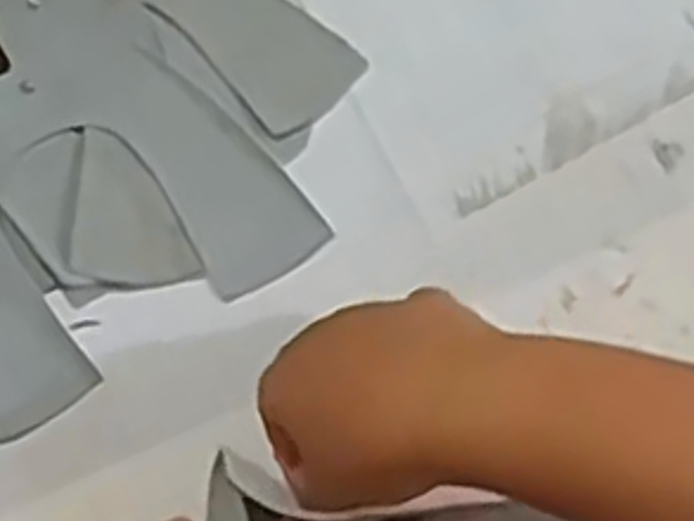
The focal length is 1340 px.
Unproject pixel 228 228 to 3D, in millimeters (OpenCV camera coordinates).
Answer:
(-47, -13, 532)

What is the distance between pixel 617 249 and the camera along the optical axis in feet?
1.750

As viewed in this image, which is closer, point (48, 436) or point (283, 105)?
point (48, 436)

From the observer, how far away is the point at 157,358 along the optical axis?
50.9 cm

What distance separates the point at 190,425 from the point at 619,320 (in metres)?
0.169

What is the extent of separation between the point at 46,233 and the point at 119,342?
0.182 ft

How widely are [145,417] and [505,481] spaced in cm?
17.3

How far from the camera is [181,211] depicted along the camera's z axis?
53.4cm

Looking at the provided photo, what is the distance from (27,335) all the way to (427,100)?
7.48 inches

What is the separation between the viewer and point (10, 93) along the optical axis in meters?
0.550

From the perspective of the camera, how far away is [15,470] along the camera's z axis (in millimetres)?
490

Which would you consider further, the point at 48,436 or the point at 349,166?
the point at 349,166

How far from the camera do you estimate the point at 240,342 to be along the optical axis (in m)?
0.514

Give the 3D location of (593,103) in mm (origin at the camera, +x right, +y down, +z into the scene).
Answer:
(102, -65, 561)

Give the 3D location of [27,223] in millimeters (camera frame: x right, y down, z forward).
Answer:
(-128, -15, 529)

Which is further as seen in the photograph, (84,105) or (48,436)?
(84,105)

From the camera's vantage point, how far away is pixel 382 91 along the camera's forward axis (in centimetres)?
56.0

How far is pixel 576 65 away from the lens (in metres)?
0.568

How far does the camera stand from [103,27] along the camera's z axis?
0.559 meters

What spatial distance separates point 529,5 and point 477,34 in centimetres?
2.7

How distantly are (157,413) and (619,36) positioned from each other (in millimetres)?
252
